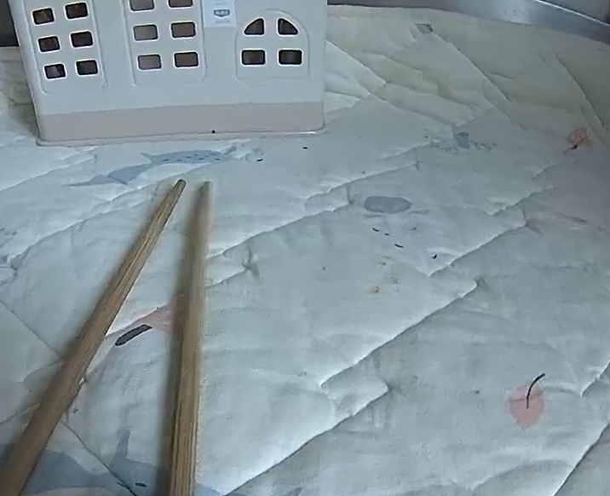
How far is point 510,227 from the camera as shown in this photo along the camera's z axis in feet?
0.840

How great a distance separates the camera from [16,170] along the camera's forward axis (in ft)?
0.938

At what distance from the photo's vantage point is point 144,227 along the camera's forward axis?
0.226 metres

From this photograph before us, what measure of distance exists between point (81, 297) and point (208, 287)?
0.158 ft

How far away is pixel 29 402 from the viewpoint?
0.454 feet

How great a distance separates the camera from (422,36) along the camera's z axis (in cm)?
36.8

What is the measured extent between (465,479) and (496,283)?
0.101 metres

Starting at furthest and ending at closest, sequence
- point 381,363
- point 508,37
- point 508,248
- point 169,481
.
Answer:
point 508,37, point 508,248, point 381,363, point 169,481

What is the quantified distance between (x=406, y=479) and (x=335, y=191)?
0.166 metres

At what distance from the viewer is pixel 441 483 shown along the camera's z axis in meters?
0.128

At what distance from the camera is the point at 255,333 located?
0.563 feet

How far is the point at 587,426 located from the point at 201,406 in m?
0.127

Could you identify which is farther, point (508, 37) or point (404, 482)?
point (508, 37)

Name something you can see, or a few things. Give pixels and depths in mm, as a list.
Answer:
- quilted mat (427,338): 178 mm
- cream utensil holder (163,31): 287 mm

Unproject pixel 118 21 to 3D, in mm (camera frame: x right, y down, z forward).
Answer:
(-98, -141, 280)

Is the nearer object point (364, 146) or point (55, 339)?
point (55, 339)

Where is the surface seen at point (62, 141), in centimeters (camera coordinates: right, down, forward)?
(-15.4, -7.7, 31.9)

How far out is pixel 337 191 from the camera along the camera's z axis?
0.268m
